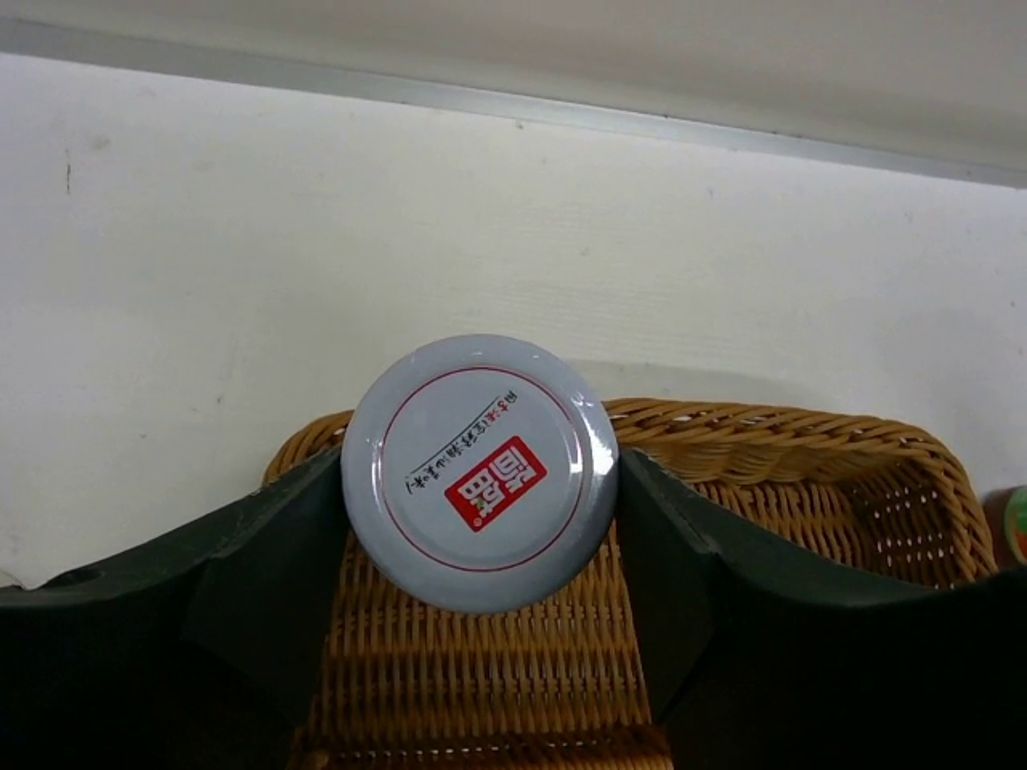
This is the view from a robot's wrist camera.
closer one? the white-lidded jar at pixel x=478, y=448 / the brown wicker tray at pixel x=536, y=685 the white-lidded jar
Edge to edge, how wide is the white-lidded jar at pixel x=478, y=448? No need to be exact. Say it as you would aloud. six centimetres
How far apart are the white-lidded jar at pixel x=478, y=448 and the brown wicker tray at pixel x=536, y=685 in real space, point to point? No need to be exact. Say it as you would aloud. seventeen centimetres
